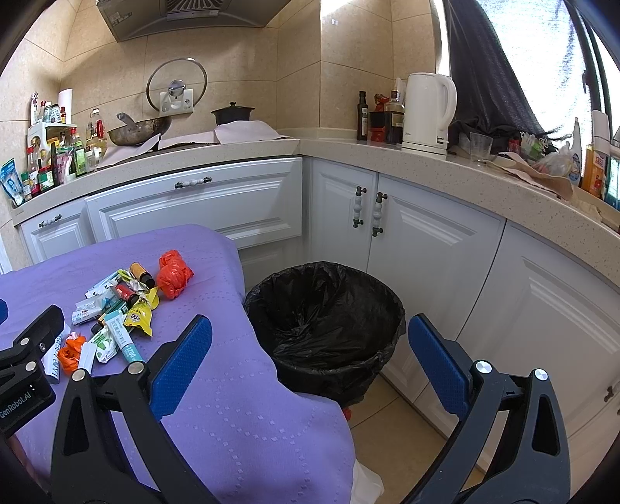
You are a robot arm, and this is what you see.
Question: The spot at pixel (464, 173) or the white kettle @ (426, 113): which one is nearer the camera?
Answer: The spot at pixel (464, 173)

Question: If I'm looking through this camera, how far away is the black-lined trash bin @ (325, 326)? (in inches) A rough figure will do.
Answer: 20 inches

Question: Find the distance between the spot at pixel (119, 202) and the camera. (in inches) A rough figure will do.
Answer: 22 inches

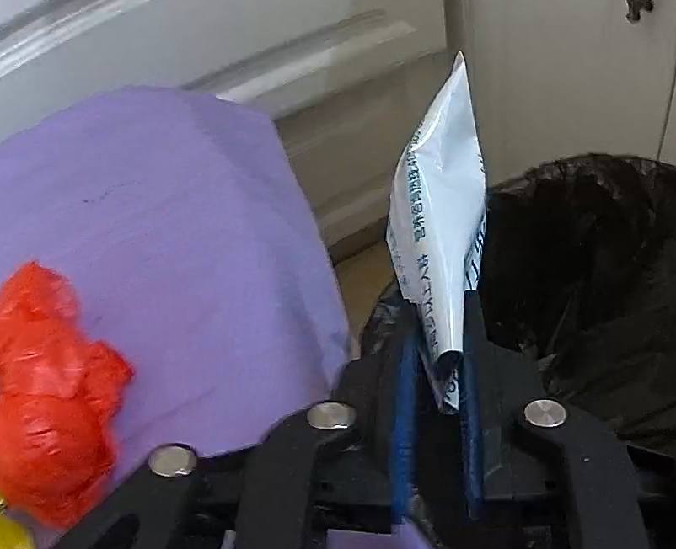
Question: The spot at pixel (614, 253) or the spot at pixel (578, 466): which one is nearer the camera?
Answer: The spot at pixel (578, 466)

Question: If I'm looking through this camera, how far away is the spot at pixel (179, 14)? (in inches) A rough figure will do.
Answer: 19 inches

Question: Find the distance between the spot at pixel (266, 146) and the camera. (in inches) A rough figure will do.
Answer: 14 inches

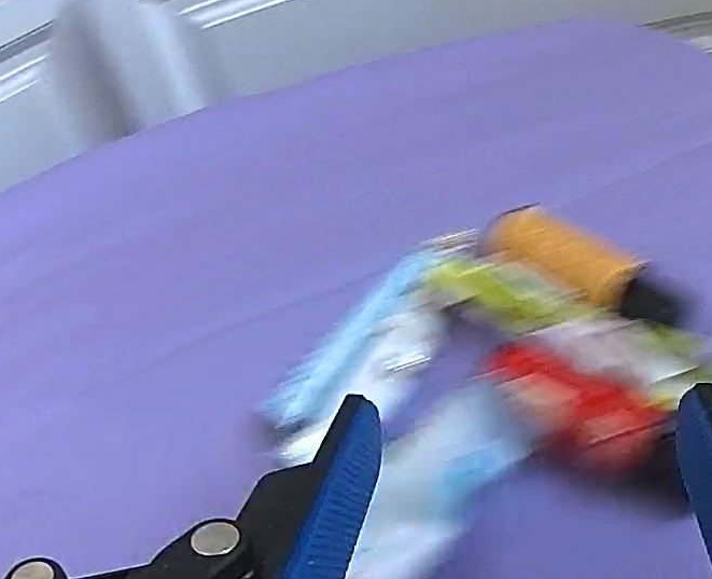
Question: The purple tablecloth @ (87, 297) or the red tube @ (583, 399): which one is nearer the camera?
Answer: The red tube

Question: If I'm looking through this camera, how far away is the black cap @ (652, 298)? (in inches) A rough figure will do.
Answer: 7 inches

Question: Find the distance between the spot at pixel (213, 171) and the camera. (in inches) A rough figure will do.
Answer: 14 inches

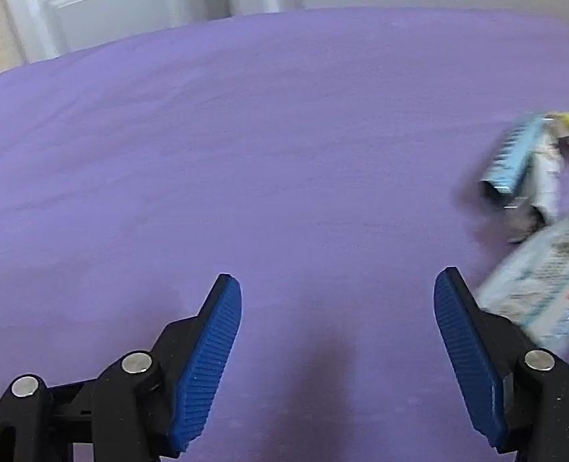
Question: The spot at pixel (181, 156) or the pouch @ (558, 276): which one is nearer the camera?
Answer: The pouch @ (558, 276)

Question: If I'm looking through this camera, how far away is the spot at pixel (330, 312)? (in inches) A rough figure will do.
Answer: 6 inches

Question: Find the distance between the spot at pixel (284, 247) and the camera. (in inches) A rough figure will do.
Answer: 7 inches

